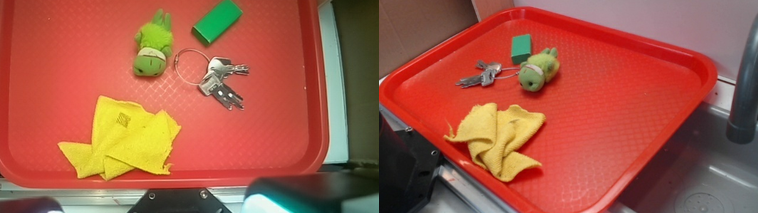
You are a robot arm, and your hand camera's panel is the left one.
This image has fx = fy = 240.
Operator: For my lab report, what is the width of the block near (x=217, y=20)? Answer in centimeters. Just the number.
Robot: 3.0
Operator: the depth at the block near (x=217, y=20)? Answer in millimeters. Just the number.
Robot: 287
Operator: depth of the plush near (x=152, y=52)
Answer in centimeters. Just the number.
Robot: 26.3
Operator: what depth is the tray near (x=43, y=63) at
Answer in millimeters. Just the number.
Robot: 290
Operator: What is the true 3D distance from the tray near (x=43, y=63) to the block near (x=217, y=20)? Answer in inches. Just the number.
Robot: 8.8
